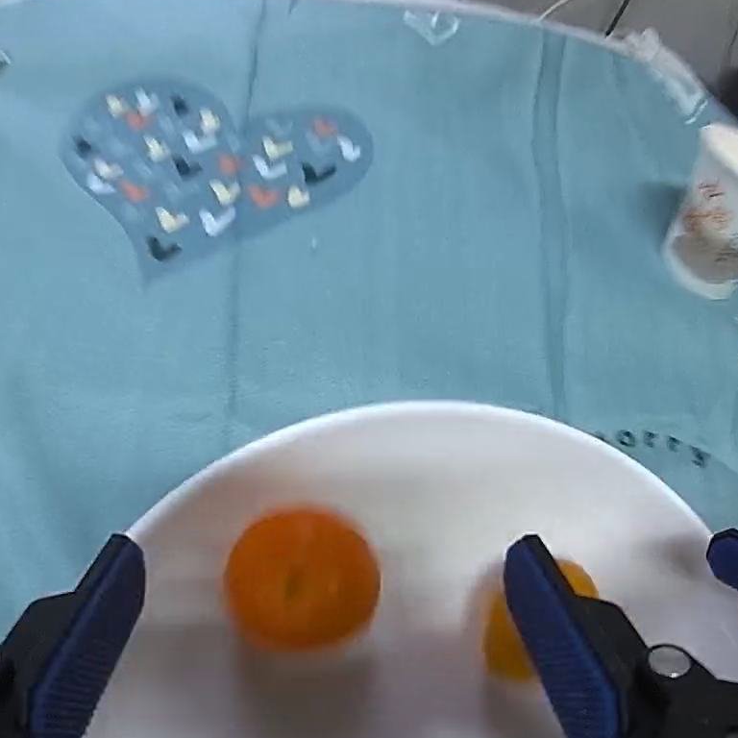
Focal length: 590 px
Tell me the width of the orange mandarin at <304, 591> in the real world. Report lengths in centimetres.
4.5 centimetres
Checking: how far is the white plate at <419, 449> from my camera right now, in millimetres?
190 millimetres
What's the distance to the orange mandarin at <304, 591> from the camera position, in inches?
6.1 inches
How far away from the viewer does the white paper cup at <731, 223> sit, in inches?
9.6 inches
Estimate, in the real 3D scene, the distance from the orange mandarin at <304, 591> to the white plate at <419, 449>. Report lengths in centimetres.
6.2 centimetres
